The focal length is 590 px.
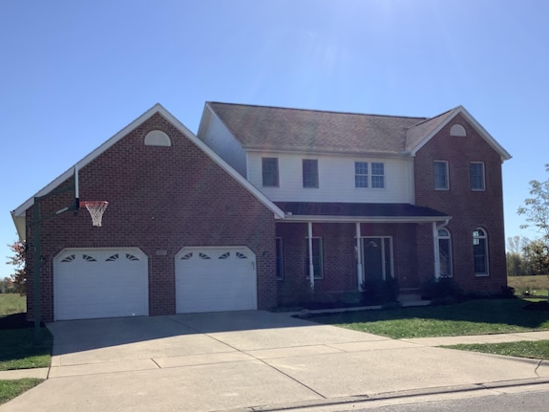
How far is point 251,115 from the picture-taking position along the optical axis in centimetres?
2563

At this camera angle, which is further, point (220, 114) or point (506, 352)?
point (220, 114)

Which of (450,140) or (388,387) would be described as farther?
(450,140)

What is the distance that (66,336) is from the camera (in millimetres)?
14227

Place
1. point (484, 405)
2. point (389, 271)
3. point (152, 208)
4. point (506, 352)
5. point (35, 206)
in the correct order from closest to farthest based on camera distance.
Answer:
point (484, 405) < point (506, 352) < point (35, 206) < point (152, 208) < point (389, 271)

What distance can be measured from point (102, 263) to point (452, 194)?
14.8 meters

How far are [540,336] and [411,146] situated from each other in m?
12.7

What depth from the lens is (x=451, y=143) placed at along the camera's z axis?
83.0 feet

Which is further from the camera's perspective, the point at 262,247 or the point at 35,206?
the point at 262,247

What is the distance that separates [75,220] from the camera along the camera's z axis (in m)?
17.9

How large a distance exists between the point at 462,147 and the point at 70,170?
16.3 meters

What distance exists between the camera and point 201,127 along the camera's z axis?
91.3 ft

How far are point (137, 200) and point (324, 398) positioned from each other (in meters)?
12.1

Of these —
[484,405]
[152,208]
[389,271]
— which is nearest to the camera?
[484,405]

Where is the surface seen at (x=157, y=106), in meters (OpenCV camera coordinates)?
(-3.77, -3.19, 19.04)

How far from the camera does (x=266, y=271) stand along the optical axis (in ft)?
65.5

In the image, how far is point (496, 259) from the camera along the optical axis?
25.5m

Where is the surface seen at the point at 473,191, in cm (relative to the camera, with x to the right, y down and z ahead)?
(861, -62, 2553)

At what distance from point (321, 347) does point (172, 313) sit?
25.7 feet

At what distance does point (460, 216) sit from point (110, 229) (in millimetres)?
14675

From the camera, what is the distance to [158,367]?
1017 centimetres

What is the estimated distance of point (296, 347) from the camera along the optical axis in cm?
1213

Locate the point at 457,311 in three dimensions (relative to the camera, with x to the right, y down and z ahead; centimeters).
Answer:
(567, 325, 1821)
